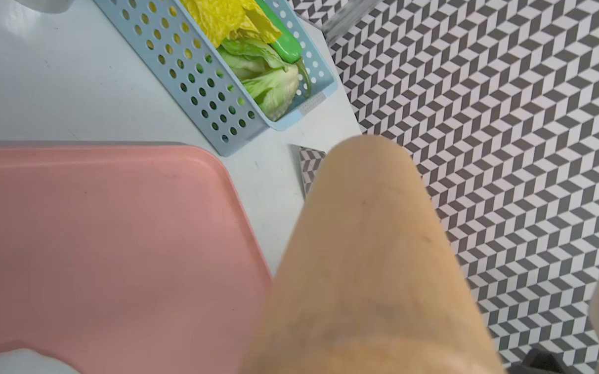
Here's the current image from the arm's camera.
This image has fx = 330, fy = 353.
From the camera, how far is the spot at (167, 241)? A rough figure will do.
0.33 m
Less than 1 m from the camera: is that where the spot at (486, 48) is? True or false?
true
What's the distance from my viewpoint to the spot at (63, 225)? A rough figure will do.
0.28 m
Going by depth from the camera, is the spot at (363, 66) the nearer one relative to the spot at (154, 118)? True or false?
false
